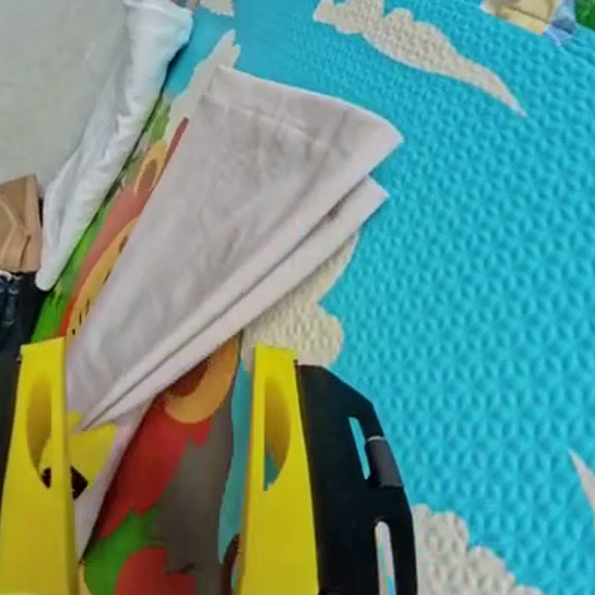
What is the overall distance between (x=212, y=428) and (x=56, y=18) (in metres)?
0.93

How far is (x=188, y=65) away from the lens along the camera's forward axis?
453 mm

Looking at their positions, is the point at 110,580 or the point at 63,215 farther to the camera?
the point at 63,215

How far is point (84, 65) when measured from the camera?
78.9 centimetres

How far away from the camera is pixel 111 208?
52.0cm

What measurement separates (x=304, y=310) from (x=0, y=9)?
94.1cm

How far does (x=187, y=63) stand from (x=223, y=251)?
32.1 centimetres

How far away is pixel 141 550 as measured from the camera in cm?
23.6

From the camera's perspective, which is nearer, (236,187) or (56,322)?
(236,187)

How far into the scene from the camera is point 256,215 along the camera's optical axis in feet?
0.84

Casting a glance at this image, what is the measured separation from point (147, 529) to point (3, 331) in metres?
0.66

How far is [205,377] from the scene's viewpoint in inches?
9.98

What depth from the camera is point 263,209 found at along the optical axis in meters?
0.25

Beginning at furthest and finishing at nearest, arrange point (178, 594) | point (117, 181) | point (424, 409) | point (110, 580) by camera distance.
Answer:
1. point (117, 181)
2. point (110, 580)
3. point (178, 594)
4. point (424, 409)

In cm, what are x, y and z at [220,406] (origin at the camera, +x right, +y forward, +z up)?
(-4.2, 23.2, -6.1)

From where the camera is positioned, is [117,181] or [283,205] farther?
[117,181]

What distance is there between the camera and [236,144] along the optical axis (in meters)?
0.30

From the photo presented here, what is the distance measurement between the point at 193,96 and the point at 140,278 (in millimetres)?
200

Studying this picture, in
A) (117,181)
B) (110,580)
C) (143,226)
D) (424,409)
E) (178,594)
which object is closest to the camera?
(424,409)

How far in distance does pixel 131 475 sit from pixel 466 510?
246 millimetres

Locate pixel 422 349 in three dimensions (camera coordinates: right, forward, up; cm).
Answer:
(4.6, 15.6, -1.8)

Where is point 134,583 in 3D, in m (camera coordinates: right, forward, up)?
(-0.098, 0.229, -0.194)

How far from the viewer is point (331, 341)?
189 millimetres
